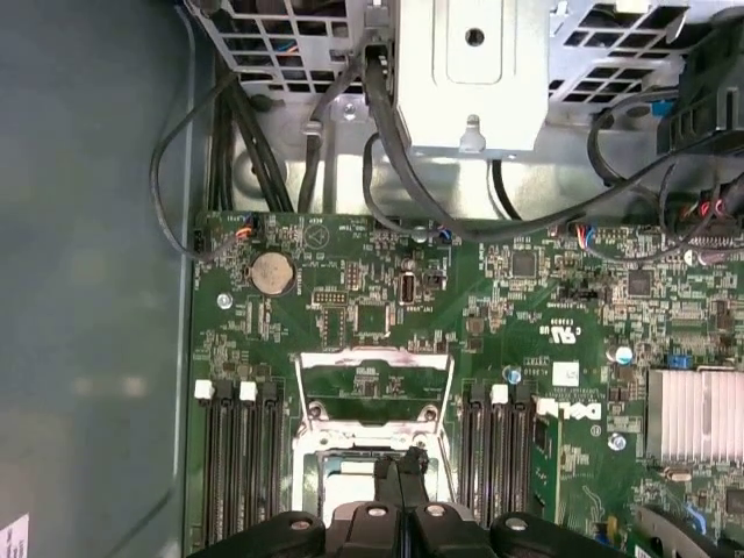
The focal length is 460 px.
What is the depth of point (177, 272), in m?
0.217
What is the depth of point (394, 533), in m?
0.096
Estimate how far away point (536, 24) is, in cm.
14.7
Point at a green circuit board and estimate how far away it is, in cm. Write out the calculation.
Position in the image: (310, 290)
Opposite edges: (191, 381), (649, 381)
Size in pixels = 649 − 191 = 458 px
True size ≈ 22.1 cm
Distance = focal length × true size / size in pixels = 460 × 22.1 / 458 = 22.2 cm
